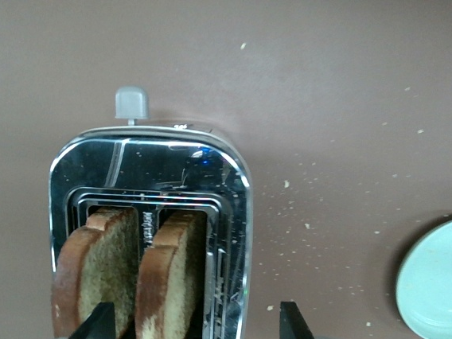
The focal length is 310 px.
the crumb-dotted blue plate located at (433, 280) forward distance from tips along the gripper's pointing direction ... 26.5 cm
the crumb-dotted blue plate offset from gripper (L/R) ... right: 31.7 cm
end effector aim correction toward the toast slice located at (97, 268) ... left: 7.0 cm, up: 0.9 cm
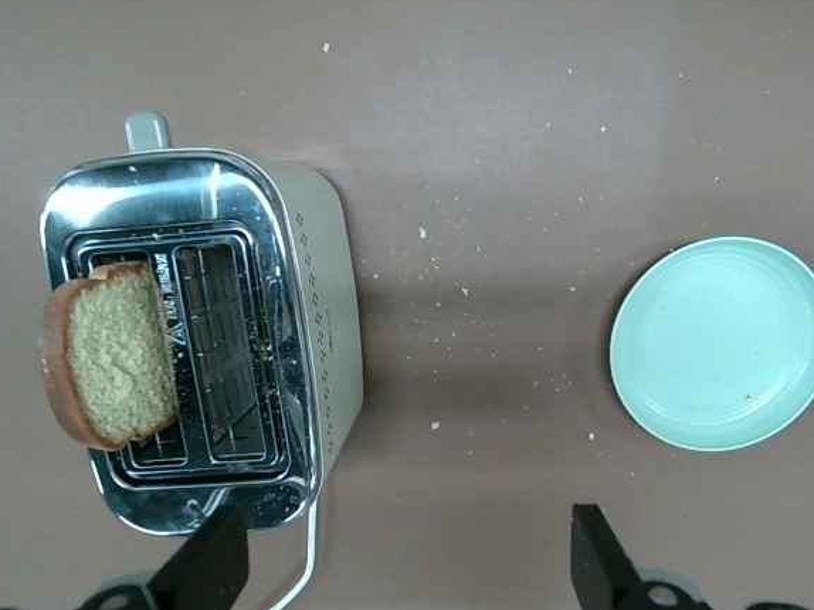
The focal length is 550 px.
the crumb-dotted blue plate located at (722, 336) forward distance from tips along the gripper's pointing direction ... 34.2 cm
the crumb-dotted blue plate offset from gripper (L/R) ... right: 26.5 cm
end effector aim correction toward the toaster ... left: 11.0 cm, up: 8.9 cm
